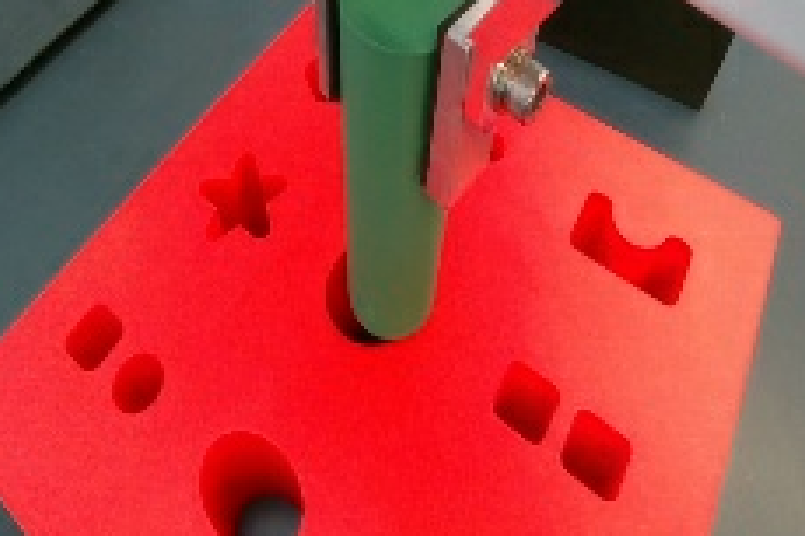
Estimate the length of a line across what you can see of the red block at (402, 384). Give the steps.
Actual span ≈ 24.5 cm
Opposite edges: (40, 298), (727, 462)
Span in pixels = sqrt((727 - 40)^2 + (462 - 298)^2) = 706 px
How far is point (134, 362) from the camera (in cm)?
19.9
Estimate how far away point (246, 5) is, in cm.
37.3
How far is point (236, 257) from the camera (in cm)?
21.6
